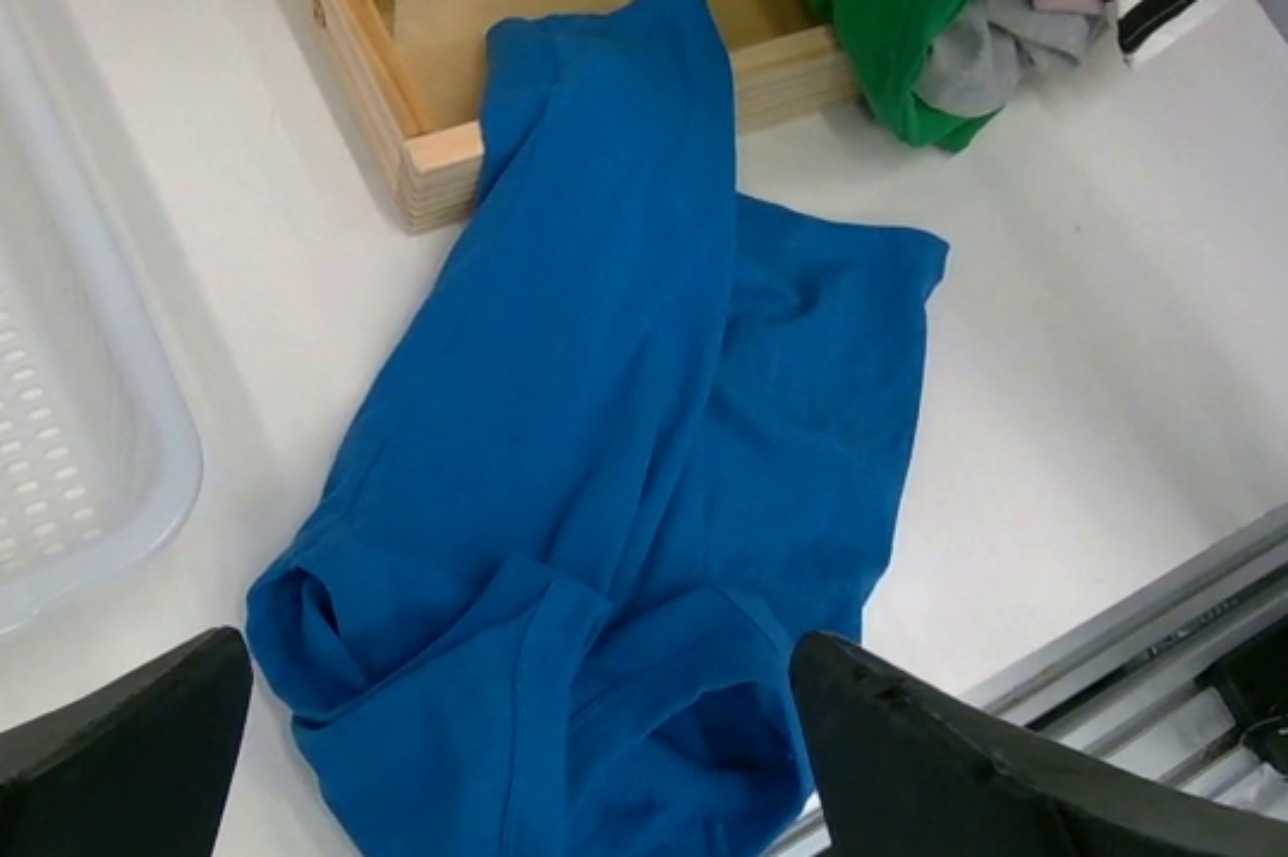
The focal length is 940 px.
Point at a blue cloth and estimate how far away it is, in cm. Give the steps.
Pixel: (618, 475)
Edge pixels: (378, 382), (868, 592)
Apparent size = √((868 − 378)² + (592 − 382)²) = 533 px
True size ≈ 23.8 cm
Distance = focal length × true size ÷ apparent size = 940 × 23.8 ÷ 533 = 42.0 cm
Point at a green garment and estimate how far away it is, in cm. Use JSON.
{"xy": [889, 3], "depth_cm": 41.0}
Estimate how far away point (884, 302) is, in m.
0.475
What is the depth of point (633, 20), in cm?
43.2
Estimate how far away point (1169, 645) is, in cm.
46.4
